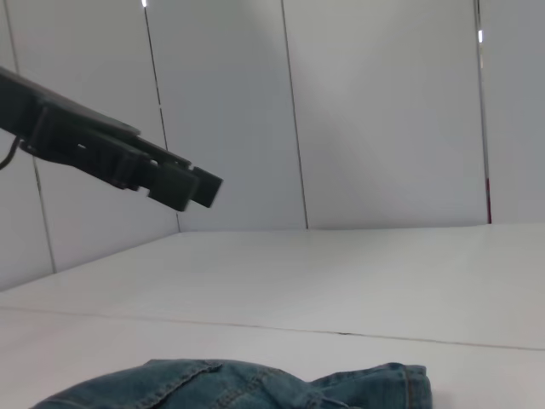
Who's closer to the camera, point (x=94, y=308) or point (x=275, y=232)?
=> point (x=94, y=308)
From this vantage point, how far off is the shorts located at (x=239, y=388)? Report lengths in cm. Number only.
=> 34.9
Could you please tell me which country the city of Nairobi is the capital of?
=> Kenya
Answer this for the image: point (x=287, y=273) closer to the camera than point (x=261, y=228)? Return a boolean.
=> true
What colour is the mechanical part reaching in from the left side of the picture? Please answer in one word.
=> Black
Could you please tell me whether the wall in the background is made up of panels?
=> Yes, it is panelled.
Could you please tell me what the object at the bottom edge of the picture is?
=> It is a blue denim garment.
